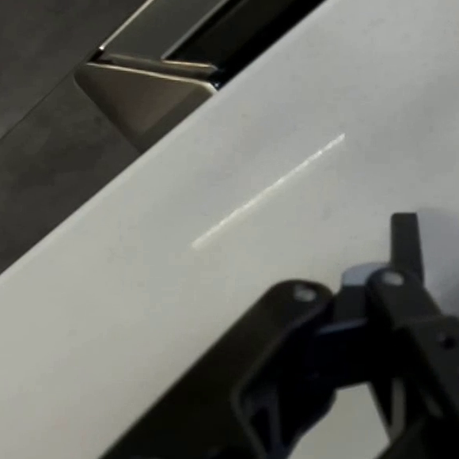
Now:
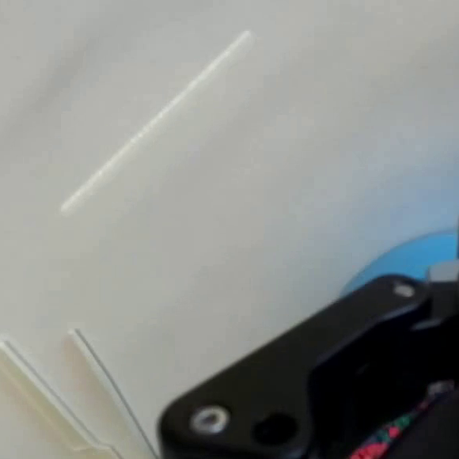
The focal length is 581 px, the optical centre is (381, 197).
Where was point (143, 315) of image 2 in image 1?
out of view
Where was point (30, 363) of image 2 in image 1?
out of view
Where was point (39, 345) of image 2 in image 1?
out of view
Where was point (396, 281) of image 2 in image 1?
on the gripper
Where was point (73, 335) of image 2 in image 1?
out of view
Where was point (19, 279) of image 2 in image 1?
hidden
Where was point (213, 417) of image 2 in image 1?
on the gripper
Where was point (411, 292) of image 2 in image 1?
on the gripper
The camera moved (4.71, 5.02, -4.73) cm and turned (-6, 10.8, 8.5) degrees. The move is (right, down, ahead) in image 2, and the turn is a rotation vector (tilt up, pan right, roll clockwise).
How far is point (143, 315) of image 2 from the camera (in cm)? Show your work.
In image 1: out of view, so can't triangulate
Estimated depth ≈ 28.4 cm
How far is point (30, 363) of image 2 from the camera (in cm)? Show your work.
In image 1: out of view, so can't triangulate
Estimated depth ≈ 28.8 cm
